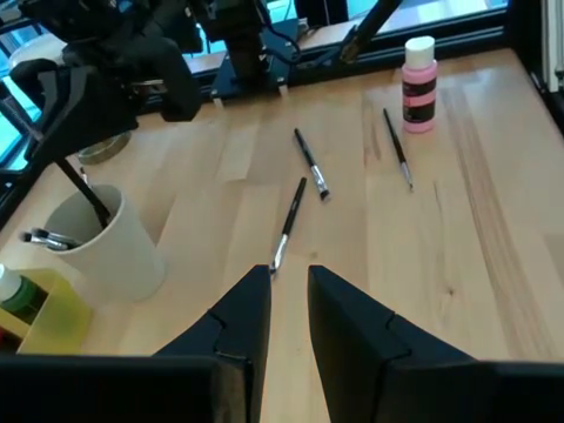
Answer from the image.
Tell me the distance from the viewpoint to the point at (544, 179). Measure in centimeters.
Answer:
36.9 centimeters
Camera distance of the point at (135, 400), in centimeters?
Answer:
3.5 centimeters
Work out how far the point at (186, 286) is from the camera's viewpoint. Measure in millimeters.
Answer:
384 millimeters
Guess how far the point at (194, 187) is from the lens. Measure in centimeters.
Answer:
48.5 centimeters
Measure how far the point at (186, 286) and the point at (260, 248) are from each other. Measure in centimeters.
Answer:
8.5 centimeters
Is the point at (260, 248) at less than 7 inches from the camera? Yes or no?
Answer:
no
